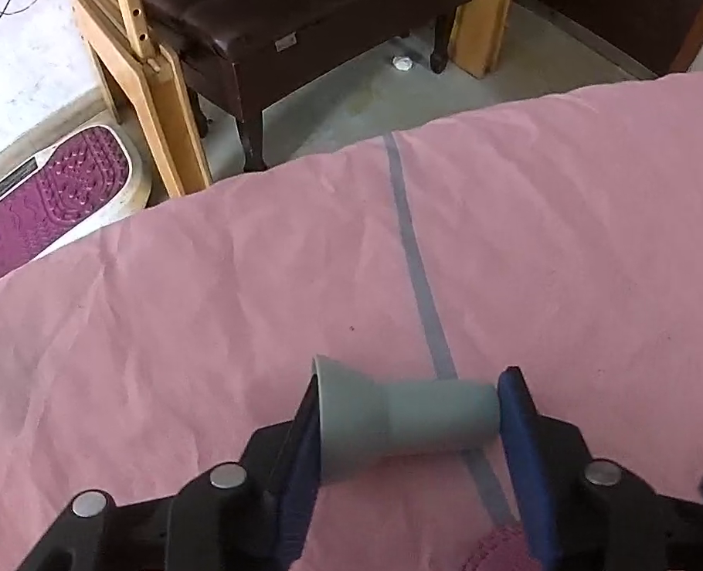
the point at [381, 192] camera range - 6.5 in
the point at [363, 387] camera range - 4.3 in
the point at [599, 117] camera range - 7.4 in
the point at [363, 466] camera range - 4.2 in
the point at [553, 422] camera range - 3.6 in
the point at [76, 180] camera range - 38.7 in
